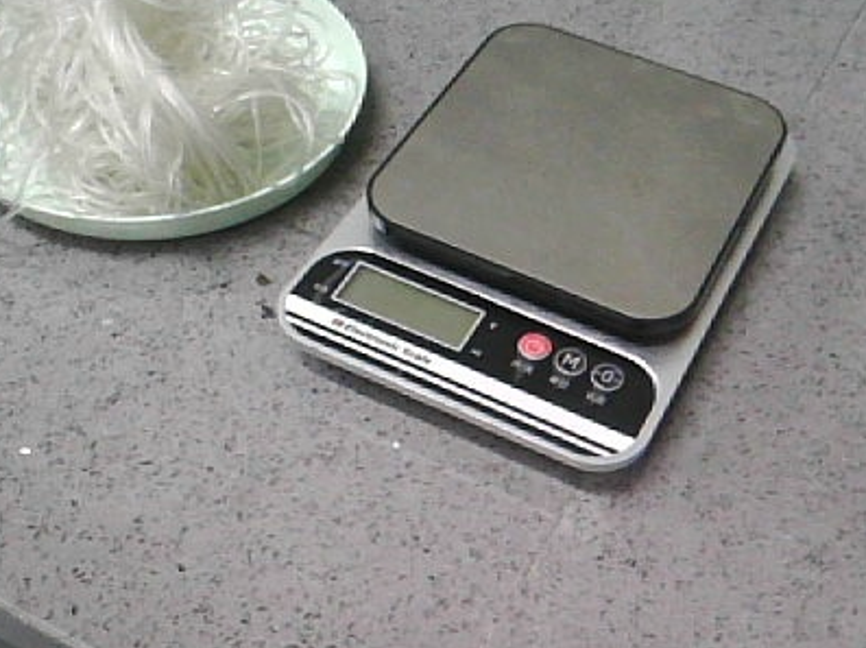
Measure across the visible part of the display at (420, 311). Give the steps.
True span ≈ 5.3 cm
Edges: (346, 282), (471, 332)
Apparent span = √((471 - 346)² + (332 - 282)²) = 135 px
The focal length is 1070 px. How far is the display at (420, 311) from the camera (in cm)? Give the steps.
Distance from the camera = focal length · true span / apparent span = 1070 · 5.3 / 135 = 42.0 cm
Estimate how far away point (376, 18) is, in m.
0.536
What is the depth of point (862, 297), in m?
0.444
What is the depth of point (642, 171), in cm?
42.7
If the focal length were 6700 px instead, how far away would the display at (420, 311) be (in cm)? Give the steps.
Distance from the camera = focal length · true span / apparent span = 6700 · 5.3 / 135 = 263.0 cm
